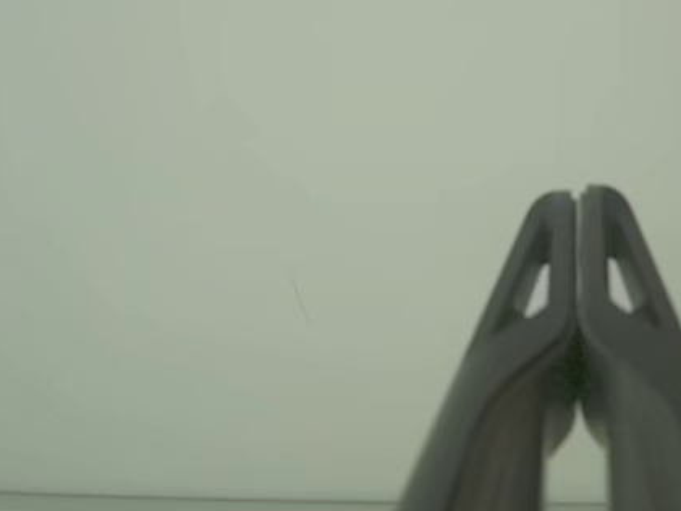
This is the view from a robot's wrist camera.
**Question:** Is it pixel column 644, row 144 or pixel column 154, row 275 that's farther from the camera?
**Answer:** Pixel column 154, row 275, I'd say.

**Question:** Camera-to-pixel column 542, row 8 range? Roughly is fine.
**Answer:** Close to 71cm.

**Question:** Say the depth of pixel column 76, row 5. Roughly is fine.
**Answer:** Depth: 81cm.

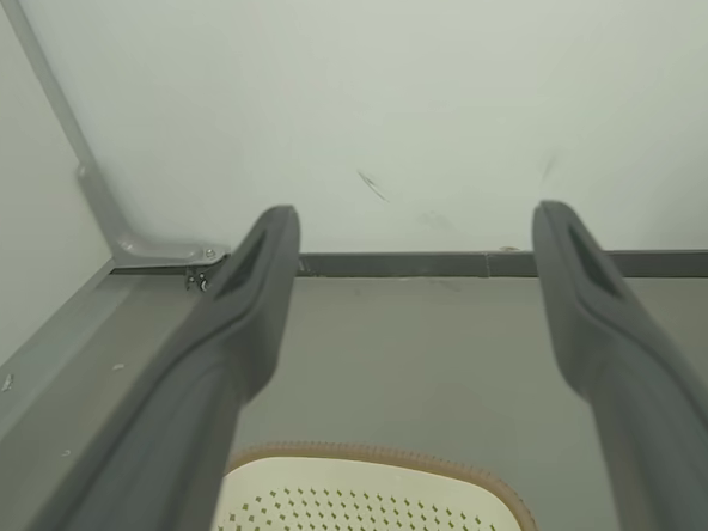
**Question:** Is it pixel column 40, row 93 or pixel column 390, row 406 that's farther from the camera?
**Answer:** Pixel column 40, row 93, I'd say.

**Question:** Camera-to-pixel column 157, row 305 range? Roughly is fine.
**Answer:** Close to 111cm.

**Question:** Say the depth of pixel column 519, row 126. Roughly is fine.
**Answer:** Depth: 81cm.

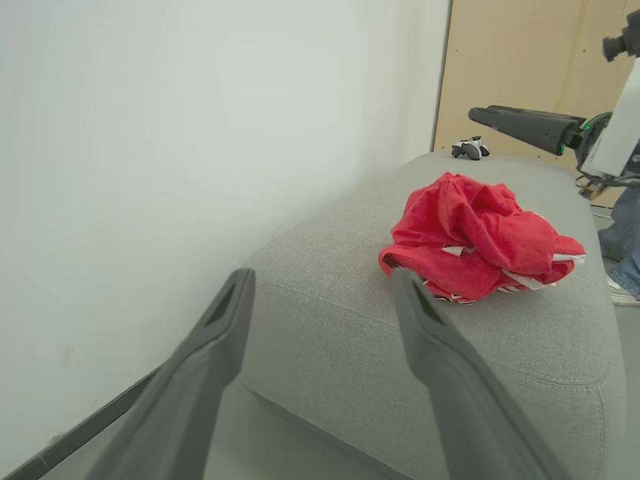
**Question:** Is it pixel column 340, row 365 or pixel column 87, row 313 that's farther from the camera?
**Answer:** Pixel column 87, row 313, I'd say.

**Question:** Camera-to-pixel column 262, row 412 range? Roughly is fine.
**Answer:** Close to 74cm.

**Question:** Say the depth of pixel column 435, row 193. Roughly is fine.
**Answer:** Depth: 45cm.

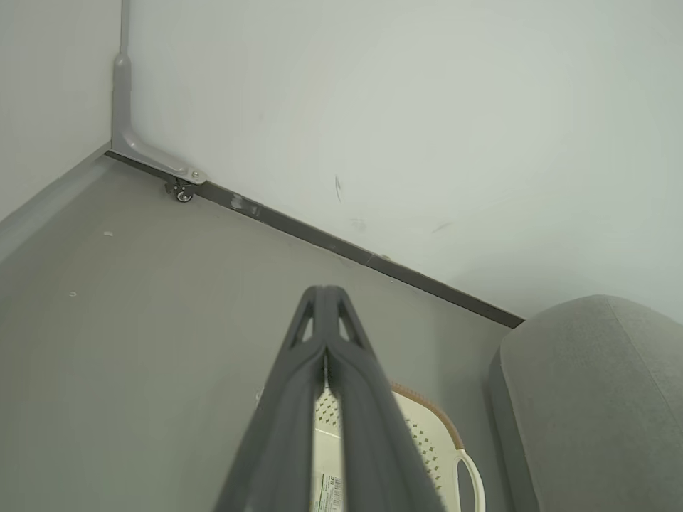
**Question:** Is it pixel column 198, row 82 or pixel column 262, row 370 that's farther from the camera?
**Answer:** Pixel column 198, row 82, I'd say.

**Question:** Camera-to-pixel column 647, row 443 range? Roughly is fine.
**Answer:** Close to 45cm.

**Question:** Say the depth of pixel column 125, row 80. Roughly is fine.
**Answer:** Depth: 71cm.

